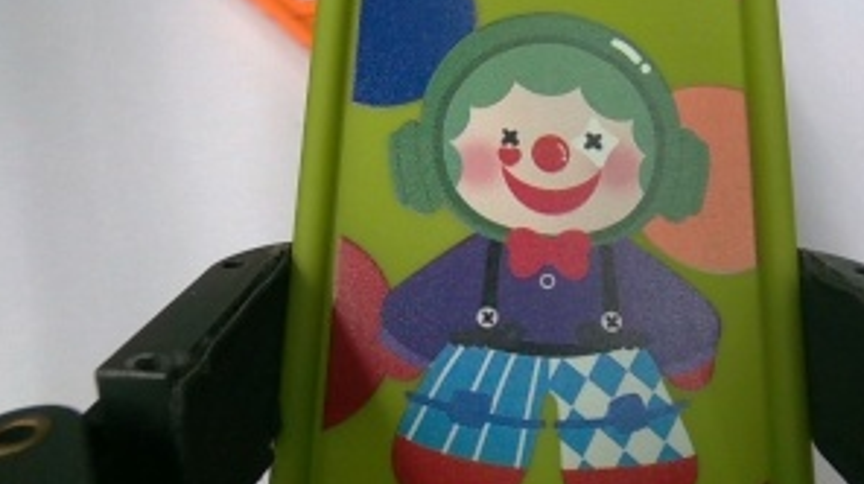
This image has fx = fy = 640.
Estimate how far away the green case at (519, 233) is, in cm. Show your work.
Real size: about 6.4 cm
Edges: (296, 233), (792, 233)
Size in the image = 792 - 296 = 496 px
Depth = focal length * real size / size in the image = 640 * 6.4 / 496 = 8.3 cm
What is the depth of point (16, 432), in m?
0.06
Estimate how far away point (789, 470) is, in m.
0.07
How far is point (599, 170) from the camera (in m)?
0.09
